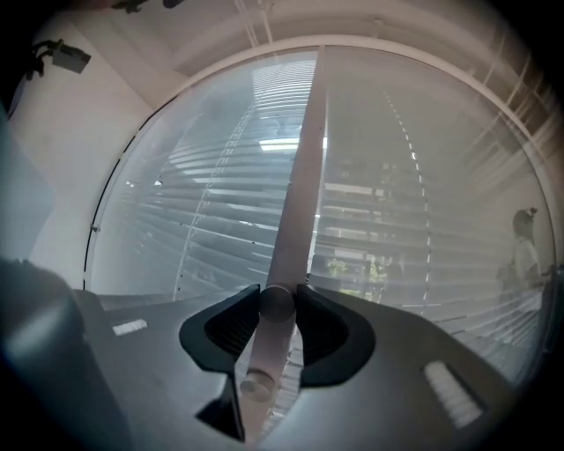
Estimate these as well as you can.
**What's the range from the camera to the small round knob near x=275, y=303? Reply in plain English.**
Seen from the camera, the small round knob near x=275, y=303 lies at a depth of 3.9 in.

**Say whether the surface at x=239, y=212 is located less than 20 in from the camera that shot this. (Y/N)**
Y

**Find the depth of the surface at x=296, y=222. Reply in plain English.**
The estimated depth of the surface at x=296, y=222 from the camera is 4.7 in.

